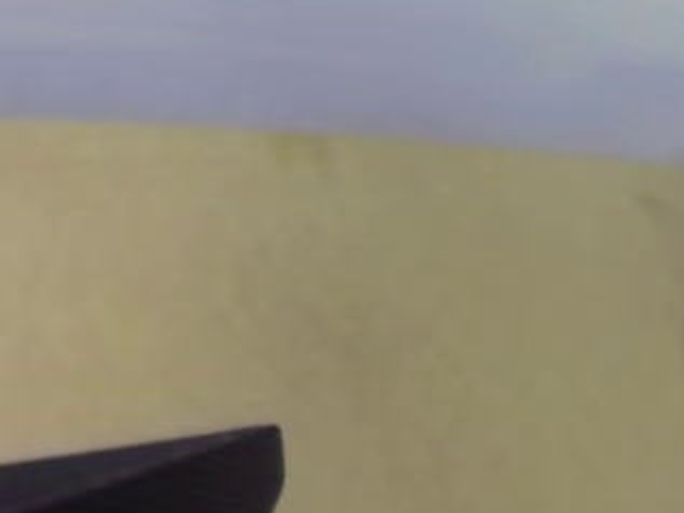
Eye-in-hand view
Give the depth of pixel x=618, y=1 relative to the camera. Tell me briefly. That's 589mm.
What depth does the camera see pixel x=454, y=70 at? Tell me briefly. That's 639mm.
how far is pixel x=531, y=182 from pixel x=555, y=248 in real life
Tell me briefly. I'd say 56mm.
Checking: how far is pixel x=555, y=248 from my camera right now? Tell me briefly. 512mm from the camera.
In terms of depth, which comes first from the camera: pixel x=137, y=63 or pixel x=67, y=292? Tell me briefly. Pixel x=67, y=292 is the nearer one.
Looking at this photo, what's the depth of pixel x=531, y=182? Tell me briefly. 534mm.
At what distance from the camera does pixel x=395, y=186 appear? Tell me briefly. Roughly 477mm from the viewpoint.
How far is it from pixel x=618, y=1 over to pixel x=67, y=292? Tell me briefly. The distance is about 502mm.
